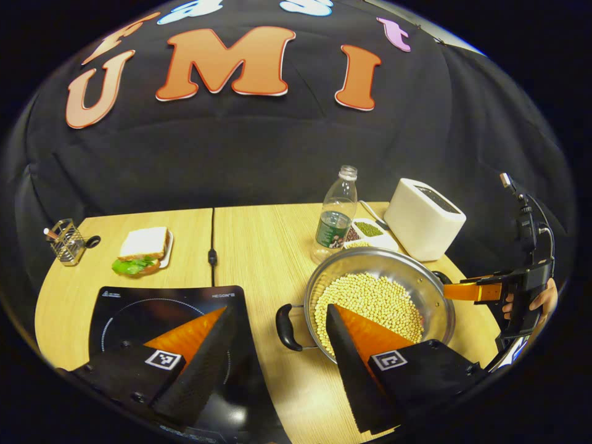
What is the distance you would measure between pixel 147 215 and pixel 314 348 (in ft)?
2.013

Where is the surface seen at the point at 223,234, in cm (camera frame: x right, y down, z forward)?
(-18.5, 3.5, 48.0)

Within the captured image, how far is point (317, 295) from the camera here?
30.0cm

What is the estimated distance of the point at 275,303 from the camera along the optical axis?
13.00 inches

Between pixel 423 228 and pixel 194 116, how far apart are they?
0.701 meters

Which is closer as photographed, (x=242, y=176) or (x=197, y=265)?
(x=197, y=265)

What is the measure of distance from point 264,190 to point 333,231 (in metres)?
0.359

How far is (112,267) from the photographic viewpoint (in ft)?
0.888

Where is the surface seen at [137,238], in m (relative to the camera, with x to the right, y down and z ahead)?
(-0.373, 0.044, 0.353)

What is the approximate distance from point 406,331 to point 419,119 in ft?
2.708

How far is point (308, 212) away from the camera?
24.60 inches

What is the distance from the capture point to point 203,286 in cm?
33.1

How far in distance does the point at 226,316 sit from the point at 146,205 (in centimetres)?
66.4

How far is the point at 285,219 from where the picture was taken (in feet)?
1.878

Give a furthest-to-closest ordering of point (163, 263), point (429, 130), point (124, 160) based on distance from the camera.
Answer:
point (429, 130) → point (124, 160) → point (163, 263)

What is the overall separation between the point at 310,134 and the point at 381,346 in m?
0.614

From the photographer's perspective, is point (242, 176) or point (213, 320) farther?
point (242, 176)

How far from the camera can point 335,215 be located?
355 mm

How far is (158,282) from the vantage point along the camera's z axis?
0.310m

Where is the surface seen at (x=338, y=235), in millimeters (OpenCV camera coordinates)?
(84, 30, 375)

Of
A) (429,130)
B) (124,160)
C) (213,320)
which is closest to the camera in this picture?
(213,320)

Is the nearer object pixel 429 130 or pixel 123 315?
pixel 123 315

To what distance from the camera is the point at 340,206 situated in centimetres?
34.6
